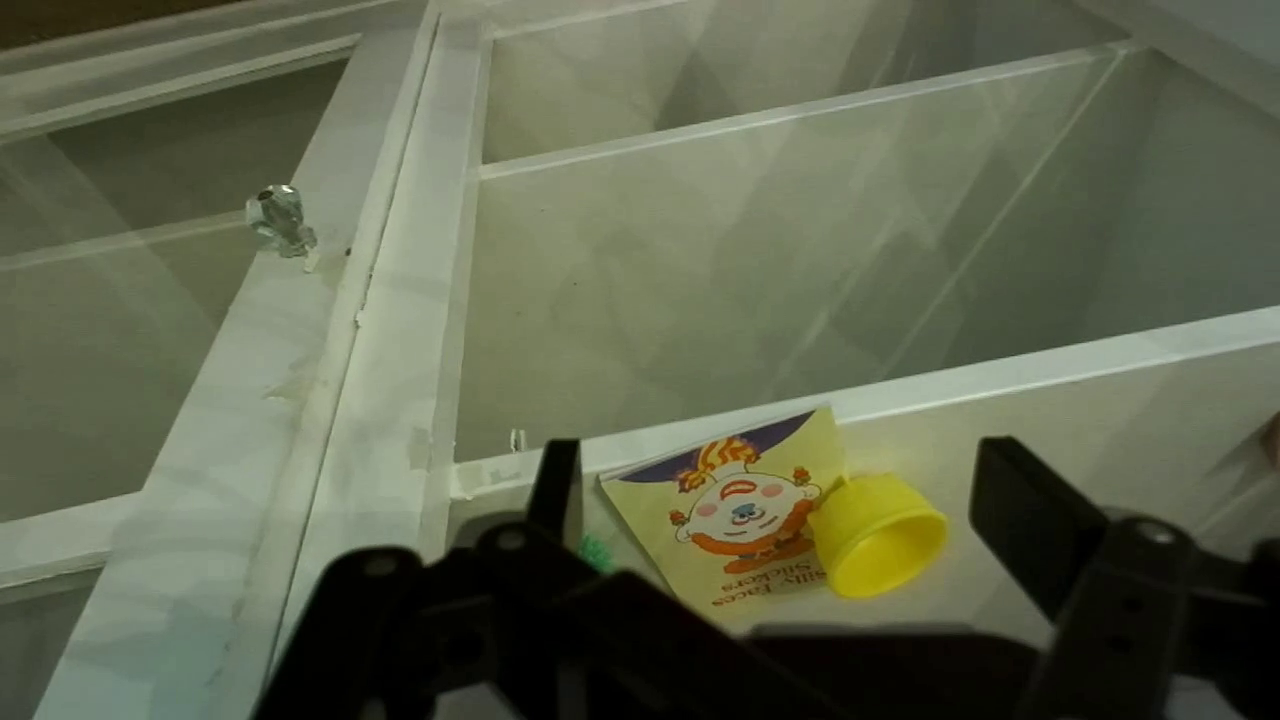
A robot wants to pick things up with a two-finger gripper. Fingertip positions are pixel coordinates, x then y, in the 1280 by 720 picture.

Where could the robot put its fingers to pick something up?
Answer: [[788, 542], [951, 481]]

